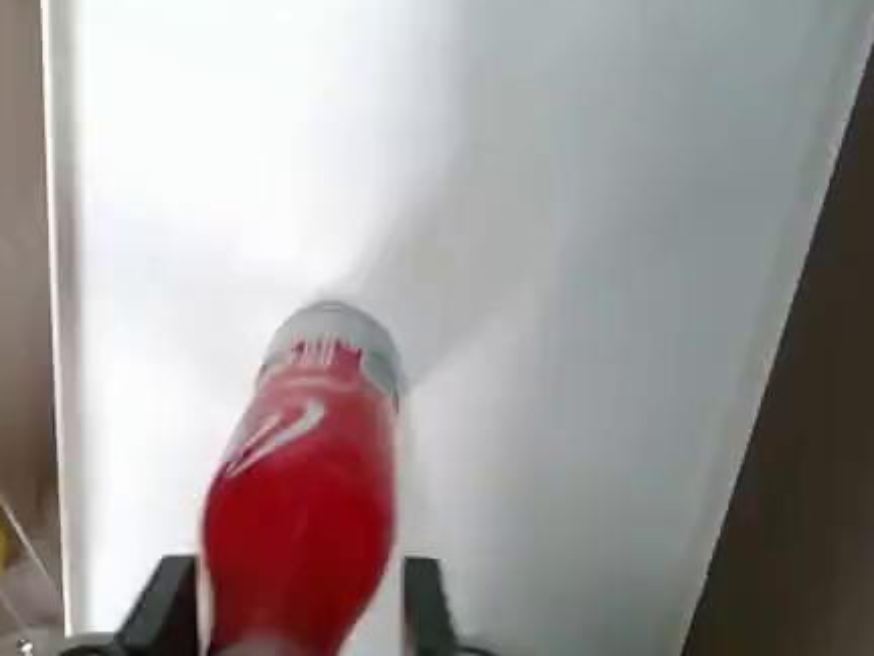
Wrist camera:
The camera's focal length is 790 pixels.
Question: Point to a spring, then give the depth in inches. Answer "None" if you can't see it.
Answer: None

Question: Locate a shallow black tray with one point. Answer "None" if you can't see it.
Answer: None

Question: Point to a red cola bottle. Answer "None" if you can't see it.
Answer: column 302, row 495

